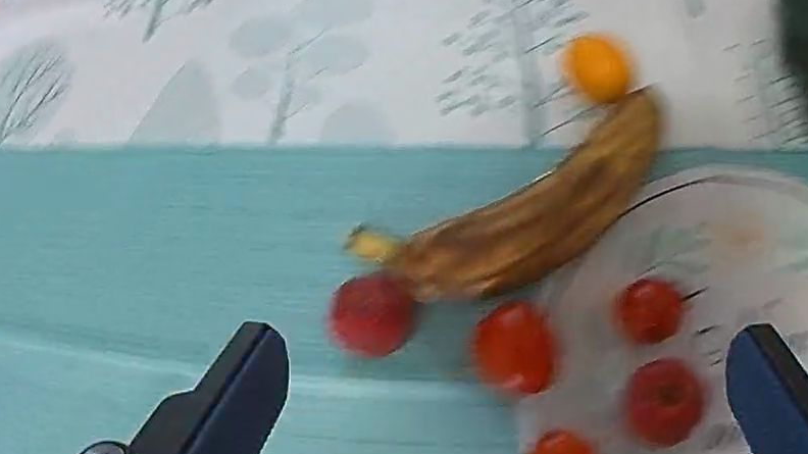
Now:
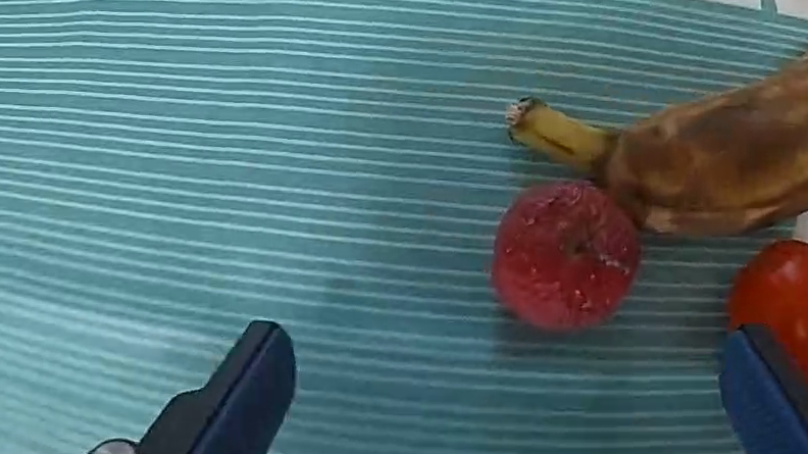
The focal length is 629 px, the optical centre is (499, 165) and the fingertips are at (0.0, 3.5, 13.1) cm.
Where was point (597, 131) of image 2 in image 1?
[391, 244]
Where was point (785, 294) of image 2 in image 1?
[501, 337]
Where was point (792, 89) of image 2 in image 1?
[499, 209]
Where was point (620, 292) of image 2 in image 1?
[392, 335]
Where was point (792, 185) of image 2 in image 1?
[497, 268]
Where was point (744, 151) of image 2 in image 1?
[463, 250]
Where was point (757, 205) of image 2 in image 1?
[477, 281]
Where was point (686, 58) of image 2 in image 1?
[464, 192]
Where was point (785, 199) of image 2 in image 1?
[496, 276]
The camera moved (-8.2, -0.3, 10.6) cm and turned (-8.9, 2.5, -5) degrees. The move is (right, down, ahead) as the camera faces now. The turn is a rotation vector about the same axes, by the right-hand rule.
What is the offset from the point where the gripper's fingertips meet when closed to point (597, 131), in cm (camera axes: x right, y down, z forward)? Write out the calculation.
In image 1: (391, 244)
Lens distortion: small
With the camera's turn undone = (391, 244) rotated by (8.9, -2.5, 5) degrees = (361, 135)
Shift in x = 361 - 597 = -236 px
Pixels from centre = 361 - 499 = -138 px
Depth = (focal length * move right - pixels from centre * move ahead) / shift = (629 * (-8.2) - (-138) * 10.6) / (-236) = (-5157.8 - (-1462.8)) / (-236) = -3695 / (-236) = 15.7 cm
Right of the camera = (x - centre x) * depth / focal length = (597 - 499) * 15.7 / 629 = 2.4 cm
Down from the camera = (y - centre y) * depth / focal length = (131 - 165) * 15.7 / 629 = -0.8 cm
Offset = (right, down, depth) - fingertips = (2.4, -0.8, 15.7) - (0.0, 3.5, 13.1) = (2.4, -4.3, 2.6) cm
Is that point where the fingertips would close? no
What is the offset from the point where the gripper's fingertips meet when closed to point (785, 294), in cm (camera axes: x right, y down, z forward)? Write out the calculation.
In image 1: (501, 337)
Lens distortion: too large to triangulate
Depth ≈ 13.1 cm
Right of the camera ≈ 6.5 cm
Down from the camera ≈ 2.9 cm
Offset = (right, down, depth) - fingertips = (6.5, 2.9, 13.1) - (0.0, 3.5, 13.1) = (6.5, -0.6, 0.0) cm
Is that point where the fingertips would close? no
